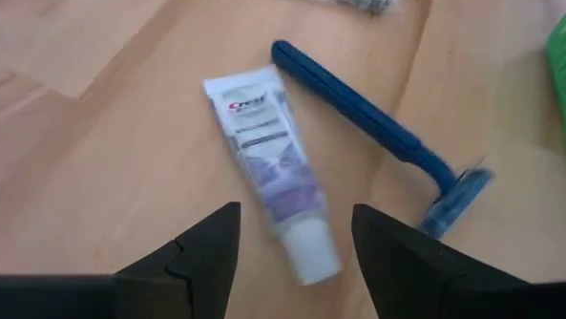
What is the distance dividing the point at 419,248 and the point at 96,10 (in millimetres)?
185

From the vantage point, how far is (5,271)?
0.104 meters

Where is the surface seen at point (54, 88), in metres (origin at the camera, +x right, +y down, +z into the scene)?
(-0.104, -0.032, 0.137)

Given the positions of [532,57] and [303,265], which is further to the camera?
[532,57]

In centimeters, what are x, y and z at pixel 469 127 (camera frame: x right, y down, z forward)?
(9.2, -1.6, 15.5)

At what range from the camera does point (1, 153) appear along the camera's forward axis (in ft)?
0.399

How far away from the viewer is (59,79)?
139mm

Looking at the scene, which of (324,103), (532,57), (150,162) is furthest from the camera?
(532,57)

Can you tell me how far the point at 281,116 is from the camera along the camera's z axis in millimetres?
129

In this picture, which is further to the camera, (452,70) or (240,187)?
(452,70)

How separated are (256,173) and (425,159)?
0.219ft

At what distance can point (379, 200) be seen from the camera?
0.133 m

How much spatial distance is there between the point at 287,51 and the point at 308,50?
21mm

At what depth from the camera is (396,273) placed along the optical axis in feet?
0.251

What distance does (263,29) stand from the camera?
6.56 inches

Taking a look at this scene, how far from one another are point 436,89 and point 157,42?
14.6 cm

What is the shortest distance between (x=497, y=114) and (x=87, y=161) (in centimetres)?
19.6

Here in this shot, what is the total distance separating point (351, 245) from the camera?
0.406ft

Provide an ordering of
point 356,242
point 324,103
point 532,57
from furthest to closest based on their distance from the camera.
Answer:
point 532,57 → point 324,103 → point 356,242

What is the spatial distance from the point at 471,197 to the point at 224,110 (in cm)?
10.6

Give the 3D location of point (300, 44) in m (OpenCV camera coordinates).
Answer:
(0.009, -0.061, 0.165)

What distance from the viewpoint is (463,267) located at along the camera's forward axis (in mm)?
64

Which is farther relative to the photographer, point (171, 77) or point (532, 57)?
point (532, 57)
